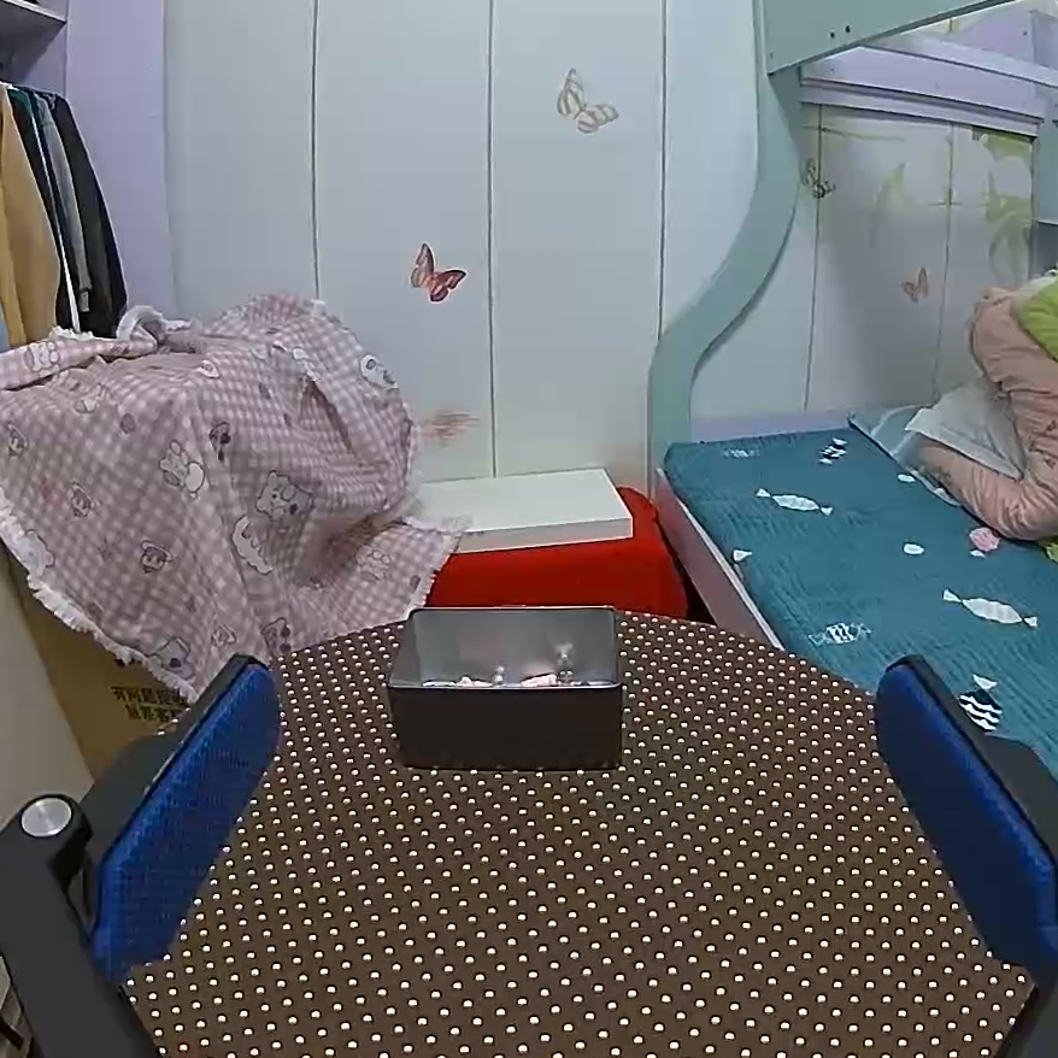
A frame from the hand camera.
Find the true width of the tin. Roughly is fine.
Answer: Just about 141 mm.
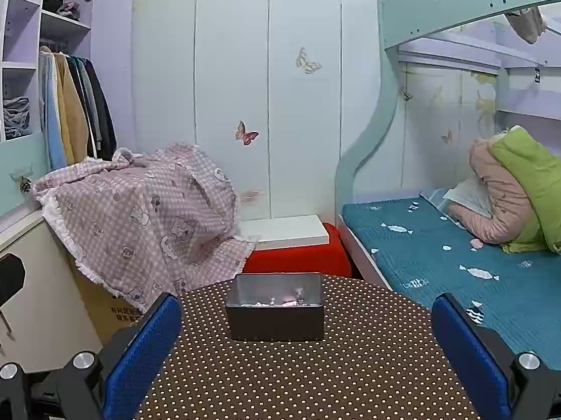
Find the true width of the open dark tin. Roughly is fine.
Answer: Just about 140 mm.
